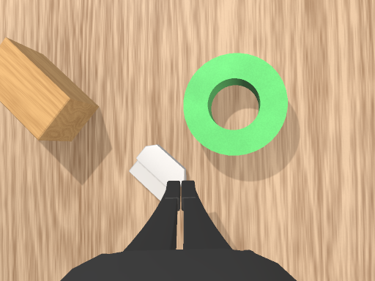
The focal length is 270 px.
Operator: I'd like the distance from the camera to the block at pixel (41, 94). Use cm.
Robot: Relative to the camera, the block at pixel (41, 94) sits at a depth of 17.5 centimeters.
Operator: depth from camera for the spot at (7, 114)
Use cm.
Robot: The distance from the camera to the spot at (7, 114) is 22.3 centimeters.
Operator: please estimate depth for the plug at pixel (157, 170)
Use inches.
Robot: In this image, the depth of the plug at pixel (157, 170) is roughly 7.4 inches.
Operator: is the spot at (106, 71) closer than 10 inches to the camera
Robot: yep
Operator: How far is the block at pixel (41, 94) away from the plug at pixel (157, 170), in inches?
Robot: As the crow flies, the block at pixel (41, 94) to the plug at pixel (157, 170) is 3.5 inches.
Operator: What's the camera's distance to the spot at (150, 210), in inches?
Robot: Seen from the camera, the spot at (150, 210) lies at a depth of 7.7 inches.
